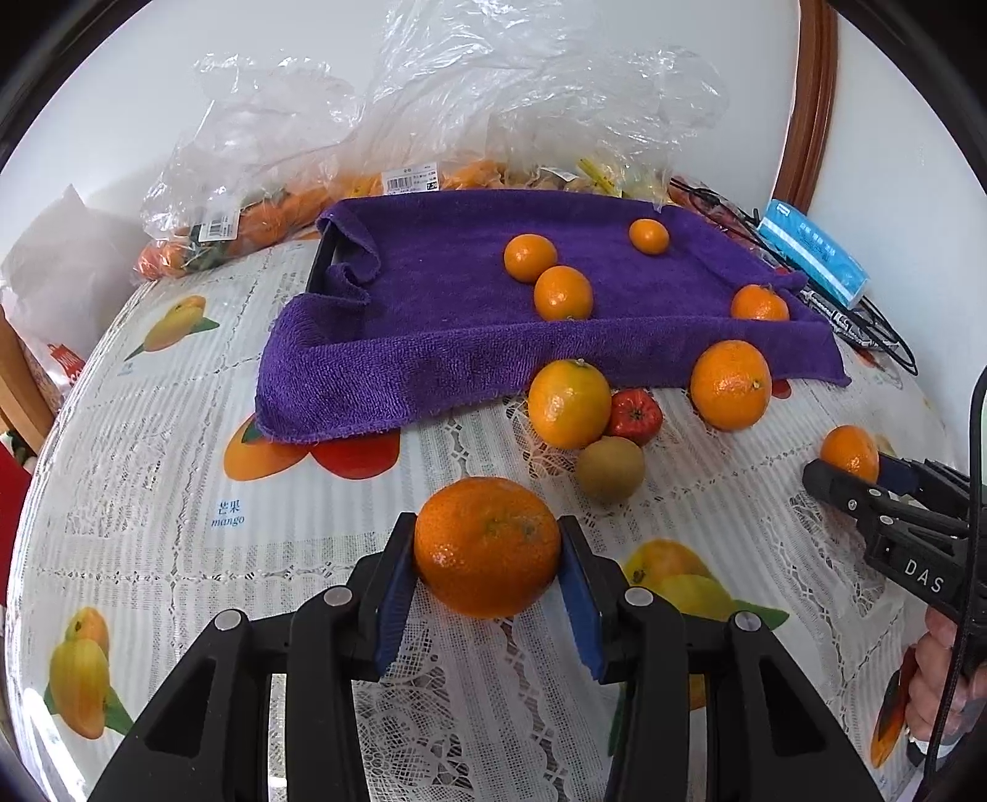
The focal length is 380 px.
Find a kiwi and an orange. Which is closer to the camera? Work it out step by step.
Kiwi: at (610, 468), depth ≈ 12.6 cm
Orange: at (487, 545), depth ≈ 9.0 cm
Depths: 9.0 < 12.6
Closer: orange
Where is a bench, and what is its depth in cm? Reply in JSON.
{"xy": [184, 555], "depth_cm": 10.6}
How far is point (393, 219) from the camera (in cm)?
26.1
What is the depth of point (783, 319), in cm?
17.5
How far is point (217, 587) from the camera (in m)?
0.10
